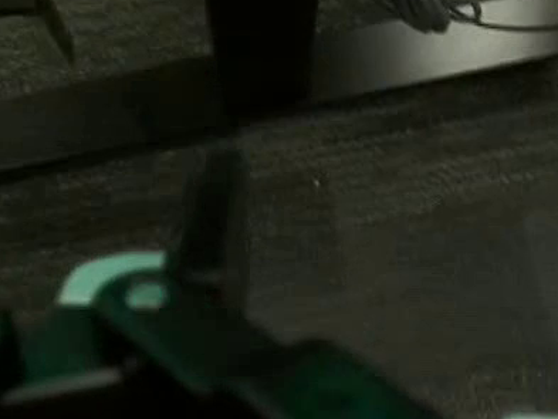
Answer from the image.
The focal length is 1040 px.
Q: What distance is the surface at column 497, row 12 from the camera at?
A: 39.2 inches
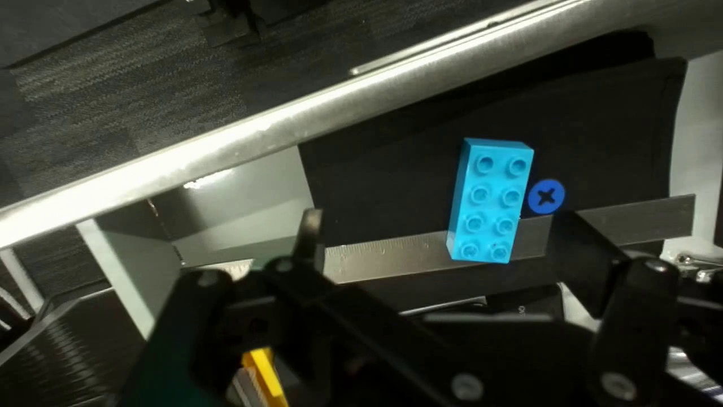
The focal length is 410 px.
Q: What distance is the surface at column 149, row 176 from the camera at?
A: 8.8 inches
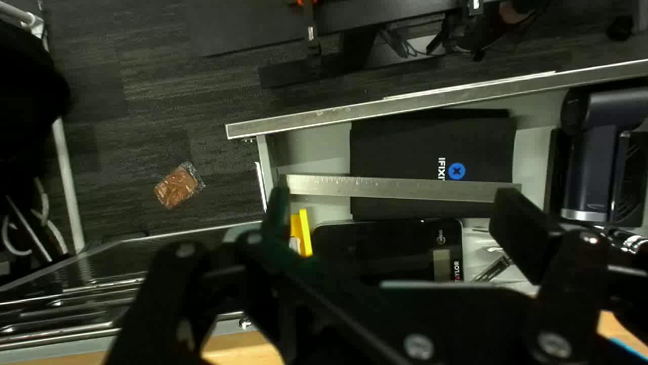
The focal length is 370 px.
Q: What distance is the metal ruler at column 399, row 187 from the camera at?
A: 19.2 inches
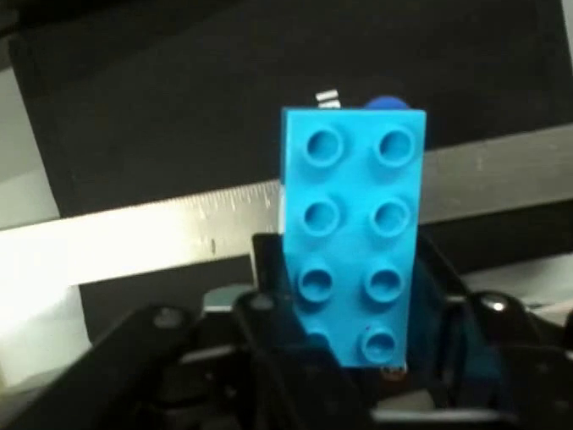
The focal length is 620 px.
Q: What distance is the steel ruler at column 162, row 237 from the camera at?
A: 10.1 inches
